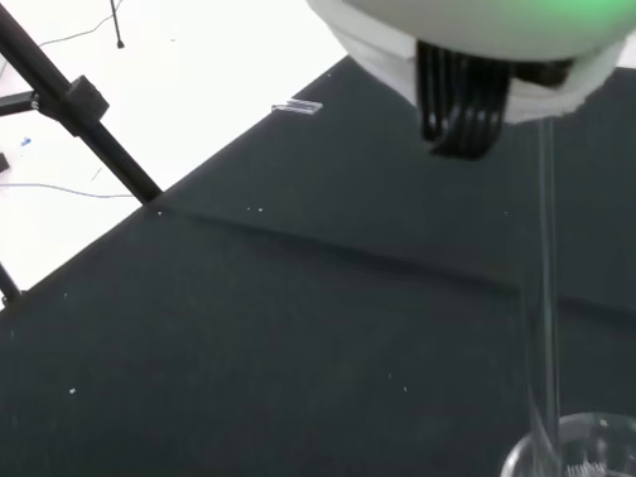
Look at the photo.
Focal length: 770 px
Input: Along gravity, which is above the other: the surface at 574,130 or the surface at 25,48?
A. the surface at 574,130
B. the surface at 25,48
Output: B
